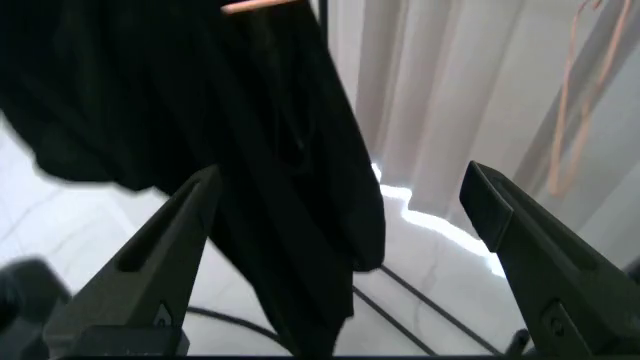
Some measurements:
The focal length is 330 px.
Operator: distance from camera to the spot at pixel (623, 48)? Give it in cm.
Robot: The camera sees the spot at pixel (623, 48) at a depth of 70.4 cm.
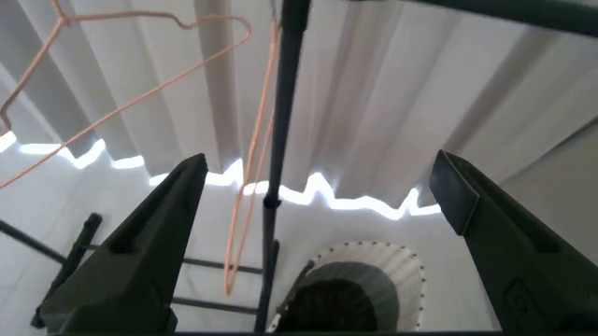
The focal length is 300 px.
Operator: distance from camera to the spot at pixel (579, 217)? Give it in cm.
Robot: The camera sees the spot at pixel (579, 217) at a depth of 93.7 cm.
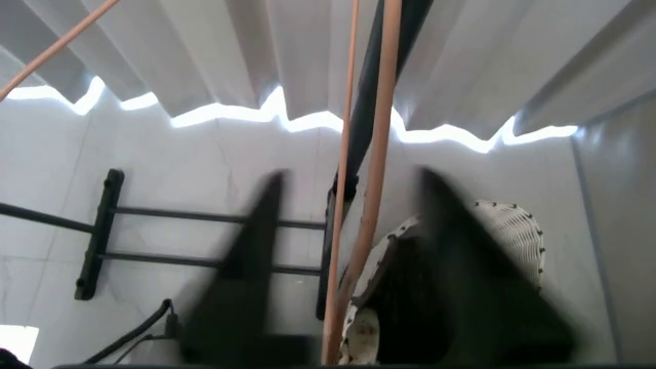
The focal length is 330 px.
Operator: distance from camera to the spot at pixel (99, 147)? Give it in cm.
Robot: The camera sees the spot at pixel (99, 147) at a depth of 110.8 cm.
